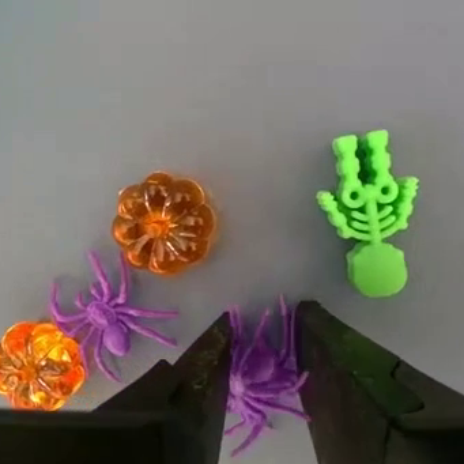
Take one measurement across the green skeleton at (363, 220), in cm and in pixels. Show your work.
Actual size ≈ 3.2 cm
Endpoints: (356, 287), (374, 130)
Apparent size = √((374 − 356)² + (287 − 130)²) = 158 px
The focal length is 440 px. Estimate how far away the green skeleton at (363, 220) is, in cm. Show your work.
Depth = focal length × actual size / apparent size = 440 × 3.2 / 158 = 8.9 cm
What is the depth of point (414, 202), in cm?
9.7
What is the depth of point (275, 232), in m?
0.103
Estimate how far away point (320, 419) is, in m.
0.084
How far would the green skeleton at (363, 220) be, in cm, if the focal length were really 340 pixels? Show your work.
Depth = focal length × actual size / apparent size = 340 × 3.2 / 158 = 6.9 cm
